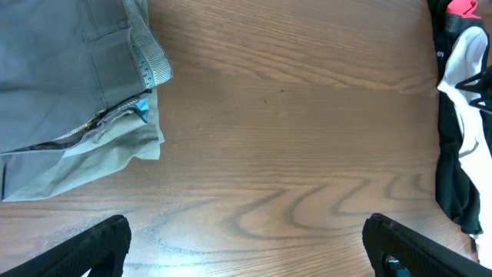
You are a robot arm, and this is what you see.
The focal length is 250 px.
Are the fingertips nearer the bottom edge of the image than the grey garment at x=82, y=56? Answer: yes
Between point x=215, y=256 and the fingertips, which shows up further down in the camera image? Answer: point x=215, y=256
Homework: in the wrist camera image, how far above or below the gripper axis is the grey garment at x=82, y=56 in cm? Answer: 4.0cm up
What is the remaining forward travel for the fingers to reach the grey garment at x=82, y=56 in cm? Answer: 16.4cm
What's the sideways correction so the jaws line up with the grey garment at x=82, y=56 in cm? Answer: 15.0cm to the left
